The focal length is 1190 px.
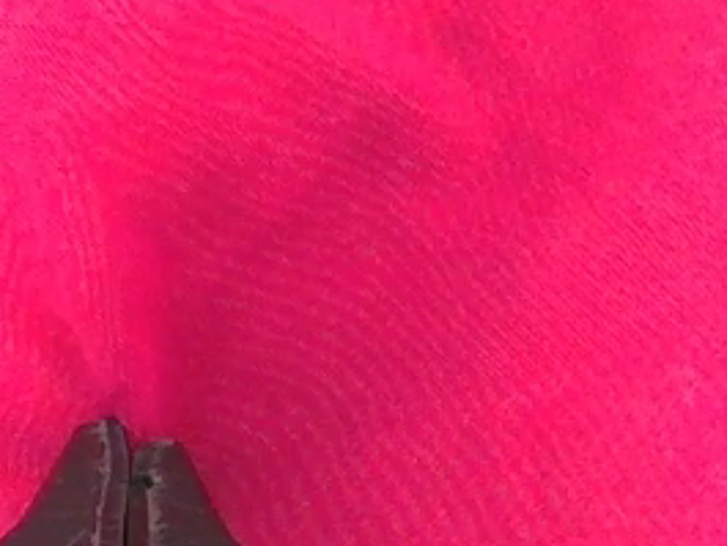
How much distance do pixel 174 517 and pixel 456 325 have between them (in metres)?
0.049

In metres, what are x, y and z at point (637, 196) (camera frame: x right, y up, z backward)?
(0.032, 0.009, -0.150)

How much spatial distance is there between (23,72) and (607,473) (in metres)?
0.087

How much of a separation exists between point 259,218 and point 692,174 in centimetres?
5.2

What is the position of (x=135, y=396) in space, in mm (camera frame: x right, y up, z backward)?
(-29, -16, -148)

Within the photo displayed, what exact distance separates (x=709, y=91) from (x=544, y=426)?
0.045 m

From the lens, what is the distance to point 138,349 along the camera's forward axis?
0.148 m

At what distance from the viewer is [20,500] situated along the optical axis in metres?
0.146

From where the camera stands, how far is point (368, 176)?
0.149 meters

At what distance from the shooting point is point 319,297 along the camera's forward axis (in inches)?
5.83

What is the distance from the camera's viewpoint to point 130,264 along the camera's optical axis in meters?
0.148

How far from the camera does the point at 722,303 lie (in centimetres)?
15.0

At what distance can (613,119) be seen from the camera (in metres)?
0.151

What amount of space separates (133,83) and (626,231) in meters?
0.063

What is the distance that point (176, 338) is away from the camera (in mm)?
149

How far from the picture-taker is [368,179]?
0.490 feet

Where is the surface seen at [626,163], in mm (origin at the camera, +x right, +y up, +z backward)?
(30, 13, -150)

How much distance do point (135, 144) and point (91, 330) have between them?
0.95 inches
